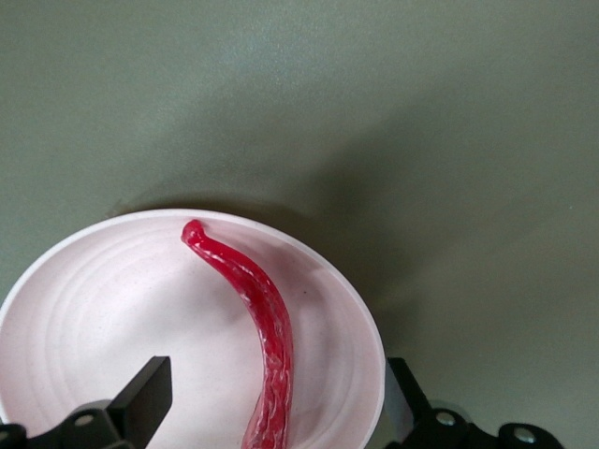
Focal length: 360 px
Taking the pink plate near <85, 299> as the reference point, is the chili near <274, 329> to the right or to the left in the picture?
Right
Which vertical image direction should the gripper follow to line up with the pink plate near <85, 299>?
Up
